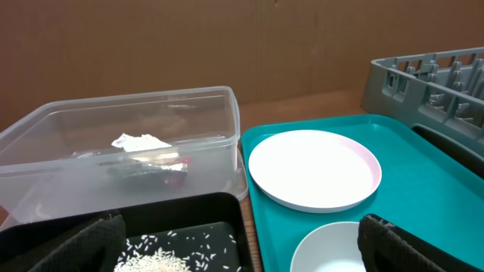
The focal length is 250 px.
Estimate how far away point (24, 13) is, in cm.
45.6
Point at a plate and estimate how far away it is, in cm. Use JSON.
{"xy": [314, 170], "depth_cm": 37.1}
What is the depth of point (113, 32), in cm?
49.9
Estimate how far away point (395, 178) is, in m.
0.350
